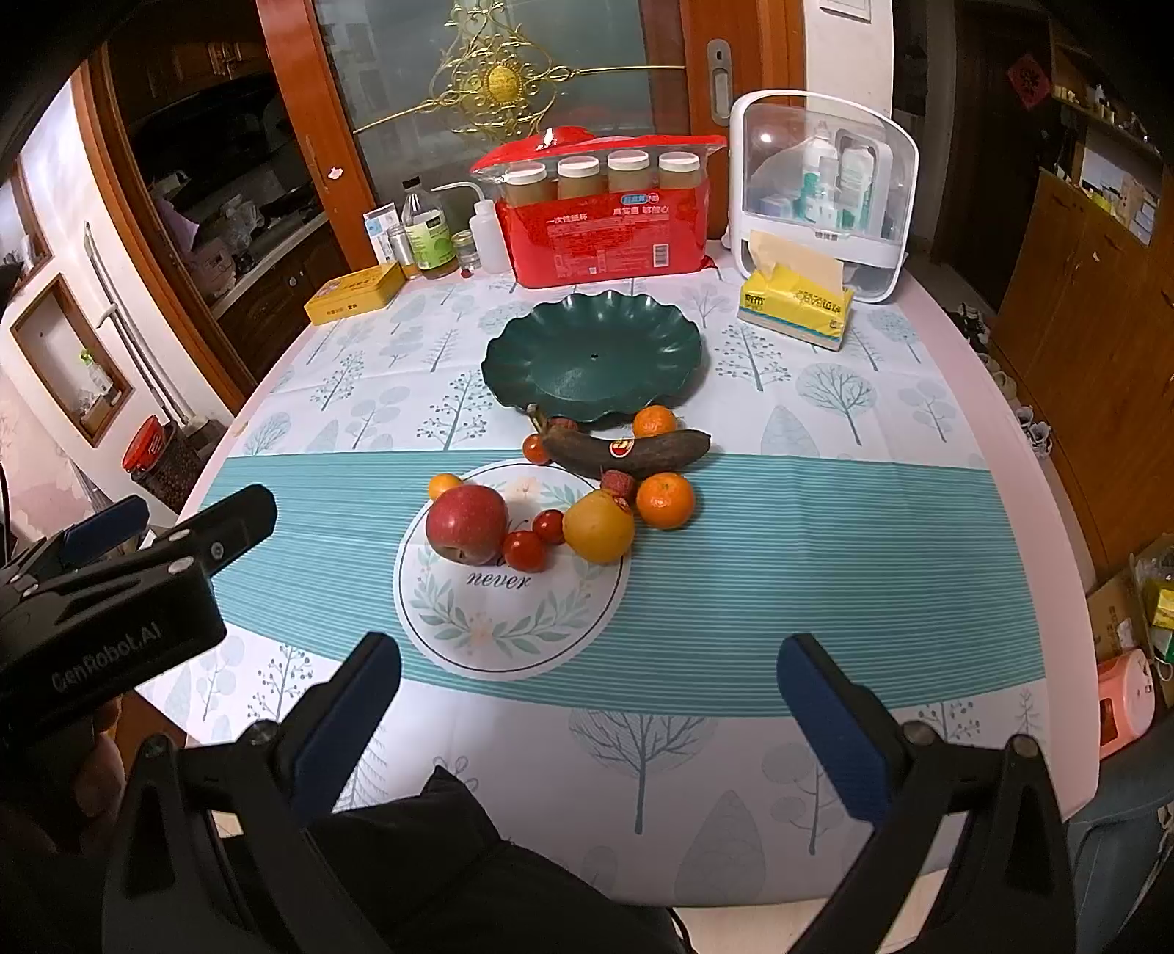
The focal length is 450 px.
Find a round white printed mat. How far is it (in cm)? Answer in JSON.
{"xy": [513, 608], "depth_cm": 33.3}
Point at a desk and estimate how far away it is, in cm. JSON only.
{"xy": [843, 529], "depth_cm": 33.2}
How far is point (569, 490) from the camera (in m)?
0.390
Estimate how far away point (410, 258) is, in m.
0.687
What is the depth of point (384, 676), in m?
0.100
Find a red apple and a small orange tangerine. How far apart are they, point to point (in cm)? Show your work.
Red apple: pixel (466, 522), depth ≈ 31.6 cm
Small orange tangerine: pixel (664, 500), depth ≈ 33.4 cm
Offset in the image plane ≈ 14.6 cm
Depth offset = 33.4 − 31.6 = 1.8 cm
Straight-line distance = √(offset in the image plane² + depth offset²) = √(14.6² + 1.8²) = 14.7 cm
